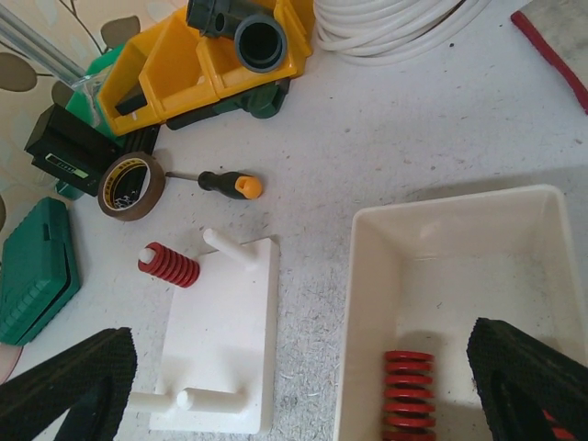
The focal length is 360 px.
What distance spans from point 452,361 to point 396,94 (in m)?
0.248

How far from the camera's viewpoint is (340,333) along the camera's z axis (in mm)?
269

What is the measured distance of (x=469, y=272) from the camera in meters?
0.241

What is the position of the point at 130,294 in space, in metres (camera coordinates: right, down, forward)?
(-0.193, 0.090, 0.424)

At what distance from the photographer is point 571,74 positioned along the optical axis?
0.835 ft

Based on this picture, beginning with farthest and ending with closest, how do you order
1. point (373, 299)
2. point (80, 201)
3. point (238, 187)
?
point (80, 201), point (238, 187), point (373, 299)

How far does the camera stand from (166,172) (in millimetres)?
499

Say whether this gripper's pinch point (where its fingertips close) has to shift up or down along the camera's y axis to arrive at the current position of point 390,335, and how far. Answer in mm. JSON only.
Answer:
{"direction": "down", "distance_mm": 45}

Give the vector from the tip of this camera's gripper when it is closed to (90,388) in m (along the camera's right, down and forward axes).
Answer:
(-0.045, 0.004, -0.019)

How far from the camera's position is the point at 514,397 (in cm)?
8.0

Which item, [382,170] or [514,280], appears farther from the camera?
[382,170]

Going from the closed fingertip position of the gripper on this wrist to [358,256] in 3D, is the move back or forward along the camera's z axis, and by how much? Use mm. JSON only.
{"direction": "forward", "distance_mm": 120}

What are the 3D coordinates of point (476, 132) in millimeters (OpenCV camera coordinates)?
(149, -70, 286)

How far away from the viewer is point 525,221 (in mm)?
200

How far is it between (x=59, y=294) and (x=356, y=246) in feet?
1.441

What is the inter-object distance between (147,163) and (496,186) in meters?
0.421

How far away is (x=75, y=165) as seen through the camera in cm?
53.0

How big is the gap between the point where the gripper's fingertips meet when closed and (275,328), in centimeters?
21.1

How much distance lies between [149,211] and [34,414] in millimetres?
448

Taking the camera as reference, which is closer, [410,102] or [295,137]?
[410,102]

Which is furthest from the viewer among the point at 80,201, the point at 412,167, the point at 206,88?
the point at 80,201

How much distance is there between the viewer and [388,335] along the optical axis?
234 mm

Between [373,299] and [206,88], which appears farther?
[206,88]

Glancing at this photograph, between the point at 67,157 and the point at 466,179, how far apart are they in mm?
526

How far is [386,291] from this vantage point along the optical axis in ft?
0.790

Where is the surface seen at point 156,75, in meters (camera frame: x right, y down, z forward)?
(-0.196, -0.208, 0.515)

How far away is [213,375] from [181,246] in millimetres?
167
